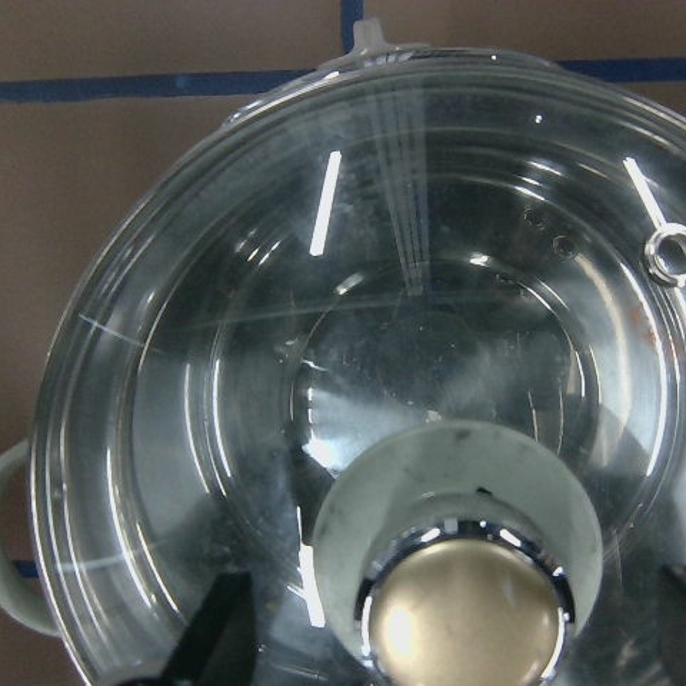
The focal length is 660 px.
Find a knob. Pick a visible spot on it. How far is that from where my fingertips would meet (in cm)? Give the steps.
Where the fingertips would meet: pixel (450, 582), depth ≈ 16.0 cm
Knob: pixel (462, 620), depth ≈ 13.2 cm
Forward = object depth - fingertip depth = 13.2 - 16.0 = -2.8 cm
Right of the fingertips ≈ 0.0 cm
Down from the fingertips ≈ -0.2 cm
Total distance = √(forward² + right² + down²) = √((-2.8)² + 0.0² + (-0.2)²) = 2.8 cm
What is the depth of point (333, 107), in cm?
18.3
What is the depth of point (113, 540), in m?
0.20
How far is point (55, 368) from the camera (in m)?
0.19
